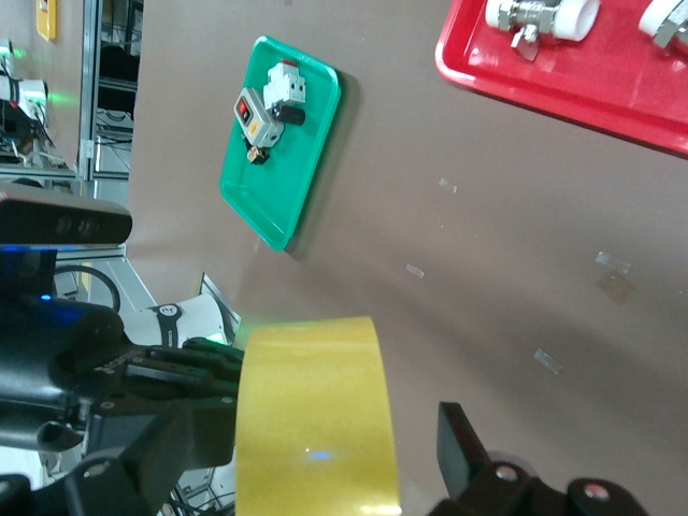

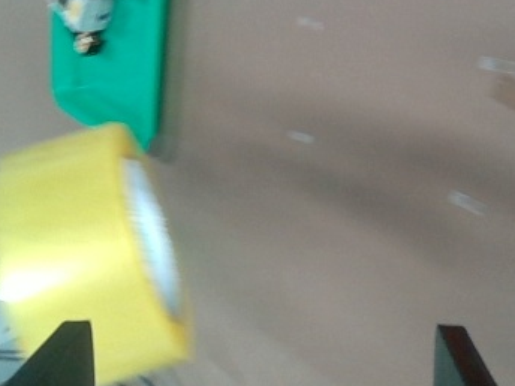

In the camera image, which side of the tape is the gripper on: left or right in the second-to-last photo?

left

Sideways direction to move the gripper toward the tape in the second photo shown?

left

